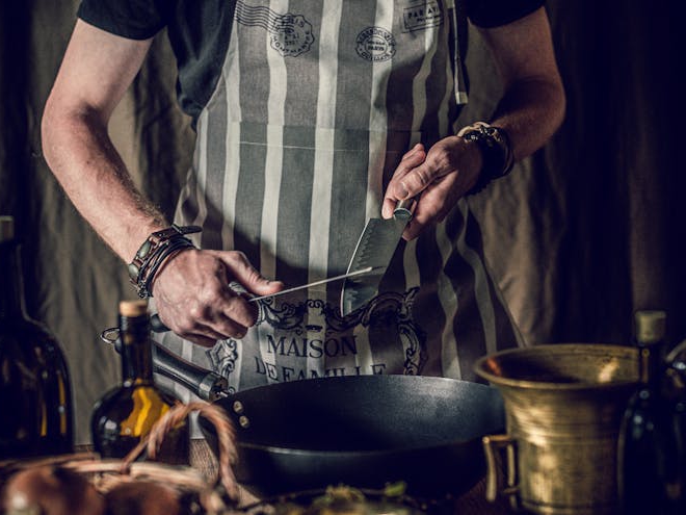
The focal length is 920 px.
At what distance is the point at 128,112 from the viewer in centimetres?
211

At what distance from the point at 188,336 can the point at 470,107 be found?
114cm

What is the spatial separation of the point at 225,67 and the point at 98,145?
0.25 metres

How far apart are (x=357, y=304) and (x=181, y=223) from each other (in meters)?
0.44

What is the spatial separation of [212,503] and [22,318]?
35 centimetres

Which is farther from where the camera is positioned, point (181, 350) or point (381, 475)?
point (181, 350)

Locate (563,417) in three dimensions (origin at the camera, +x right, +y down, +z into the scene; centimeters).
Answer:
(19, 14, 79)

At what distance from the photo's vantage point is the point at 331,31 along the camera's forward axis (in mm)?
1535

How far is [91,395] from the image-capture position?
221 cm

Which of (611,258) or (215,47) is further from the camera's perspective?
(611,258)

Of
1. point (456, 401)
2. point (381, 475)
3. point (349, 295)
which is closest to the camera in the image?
point (381, 475)

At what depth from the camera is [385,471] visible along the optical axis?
0.84m

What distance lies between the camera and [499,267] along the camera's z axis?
7.63 feet

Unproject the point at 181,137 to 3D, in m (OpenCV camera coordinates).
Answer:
(-0.38, -0.28, 2.15)

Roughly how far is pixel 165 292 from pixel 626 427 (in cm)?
74

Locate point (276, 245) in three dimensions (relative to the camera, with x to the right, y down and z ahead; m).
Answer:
(-0.11, -0.02, 1.53)

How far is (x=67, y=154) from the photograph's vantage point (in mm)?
1507

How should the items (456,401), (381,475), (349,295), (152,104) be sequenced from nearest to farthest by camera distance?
(381,475) < (456,401) < (349,295) < (152,104)

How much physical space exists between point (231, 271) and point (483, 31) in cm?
74

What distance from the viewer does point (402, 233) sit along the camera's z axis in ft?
4.61

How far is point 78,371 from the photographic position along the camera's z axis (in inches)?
86.6

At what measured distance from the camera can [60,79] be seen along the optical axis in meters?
1.57

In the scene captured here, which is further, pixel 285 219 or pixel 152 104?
pixel 152 104
